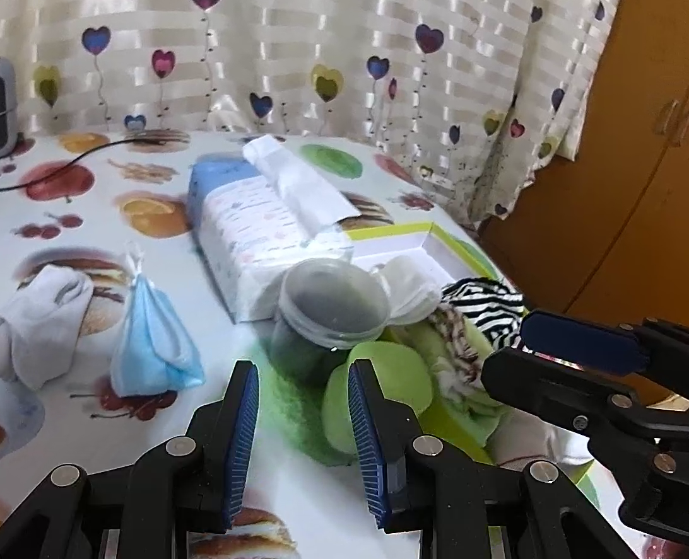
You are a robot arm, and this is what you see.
measured depth of the lidded dark jar seen at [332, 316] (meters): 0.223
shallower of the blue face mask seen at [155, 341] and the green-rimmed white box seen at [429, 237]: blue face mask
the lidded dark jar seen at [332, 316] ↔ the black-and-white striped cloth seen at [483, 307] distance (meters): 0.158
greater camera distance (the green sponge seen at [405, 372], the black-and-white striped cloth seen at [483, 307]): black-and-white striped cloth
sensor-to-tissue pack seen at [259, 222] distance (meters): 0.255
